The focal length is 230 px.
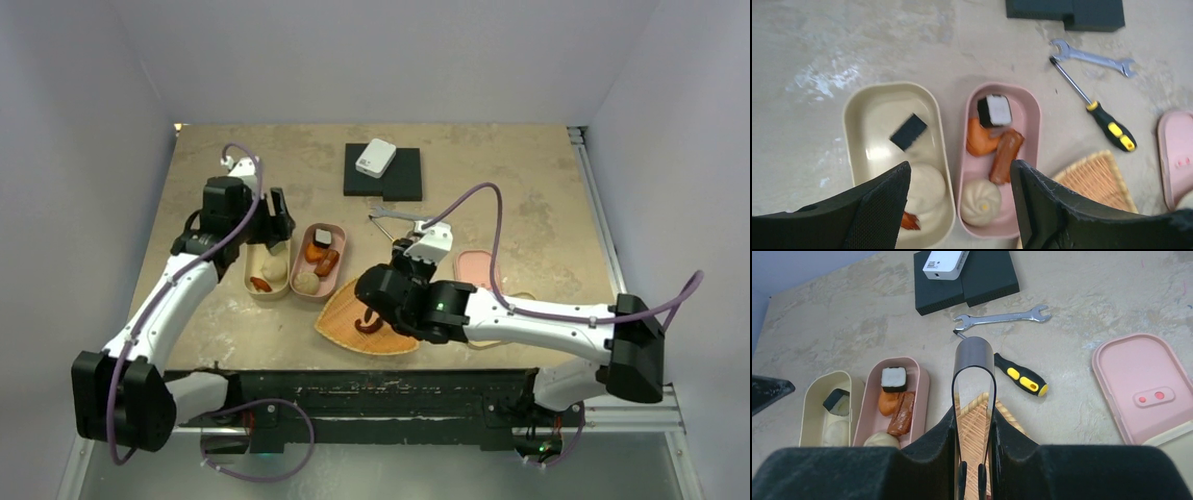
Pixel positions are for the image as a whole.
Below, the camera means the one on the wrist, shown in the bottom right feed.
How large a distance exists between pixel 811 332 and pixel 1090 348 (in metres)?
0.610

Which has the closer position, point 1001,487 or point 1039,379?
point 1001,487

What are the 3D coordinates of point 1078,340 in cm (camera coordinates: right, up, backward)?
(15.9, 6.1, -35.1)

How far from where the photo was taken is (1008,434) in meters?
0.095

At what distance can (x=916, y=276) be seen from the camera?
1.537ft

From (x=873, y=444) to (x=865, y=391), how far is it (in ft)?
0.294

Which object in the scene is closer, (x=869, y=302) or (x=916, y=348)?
(x=916, y=348)

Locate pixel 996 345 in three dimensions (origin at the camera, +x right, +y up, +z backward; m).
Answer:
(0.033, 0.057, -0.387)

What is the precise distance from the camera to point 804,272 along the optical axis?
61.0 centimetres

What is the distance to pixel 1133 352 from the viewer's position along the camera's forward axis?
1.028ft

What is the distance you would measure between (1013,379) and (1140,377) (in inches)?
6.65

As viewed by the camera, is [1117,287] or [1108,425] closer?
[1108,425]

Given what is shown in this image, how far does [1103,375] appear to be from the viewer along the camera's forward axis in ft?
1.008

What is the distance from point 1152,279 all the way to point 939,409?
1.304 ft

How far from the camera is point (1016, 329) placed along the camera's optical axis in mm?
388

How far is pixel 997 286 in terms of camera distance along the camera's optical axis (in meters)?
0.401

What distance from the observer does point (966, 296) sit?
411mm
